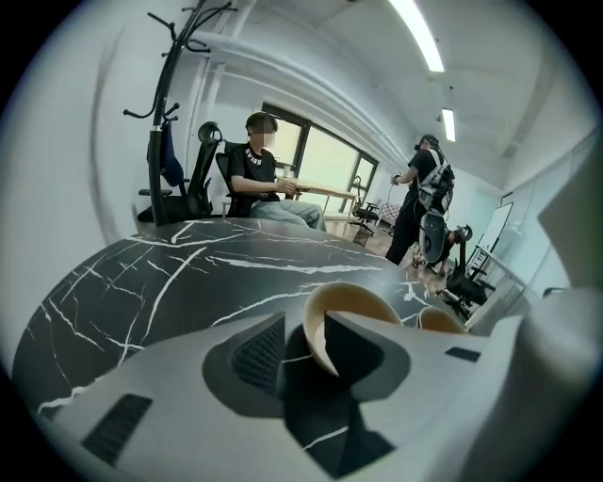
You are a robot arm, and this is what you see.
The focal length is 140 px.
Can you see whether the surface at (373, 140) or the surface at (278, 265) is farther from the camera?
In this photo, of the surface at (373, 140) and the surface at (278, 265), the more distant one is the surface at (373, 140).
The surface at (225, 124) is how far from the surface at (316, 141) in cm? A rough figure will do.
A string stretched from the surface at (316, 141) to the surface at (225, 124) would measure 166cm.
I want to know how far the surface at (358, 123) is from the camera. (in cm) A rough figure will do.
The depth at the surface at (358, 123) is 200cm.
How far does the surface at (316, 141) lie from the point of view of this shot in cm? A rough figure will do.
From where the picture was taken, the surface at (316, 141) is about 236cm away.
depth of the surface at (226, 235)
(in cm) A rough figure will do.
From the viewpoint of this photo, the surface at (226, 235) is 30cm away.
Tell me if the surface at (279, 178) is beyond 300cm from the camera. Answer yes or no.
no
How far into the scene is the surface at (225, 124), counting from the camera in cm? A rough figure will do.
The range from the camera to the surface at (225, 124) is 132cm.
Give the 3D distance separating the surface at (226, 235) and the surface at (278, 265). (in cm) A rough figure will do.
A string stretched from the surface at (226, 235) to the surface at (278, 265) would measure 14cm.
